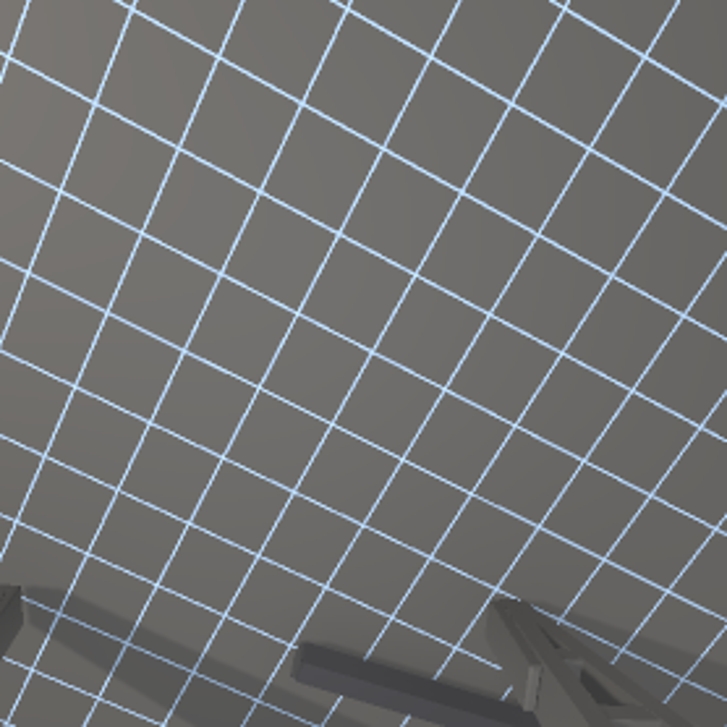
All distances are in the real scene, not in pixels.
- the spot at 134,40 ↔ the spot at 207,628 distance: 0.104 metres
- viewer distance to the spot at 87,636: 0.145 metres
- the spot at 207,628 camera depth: 0.147 metres
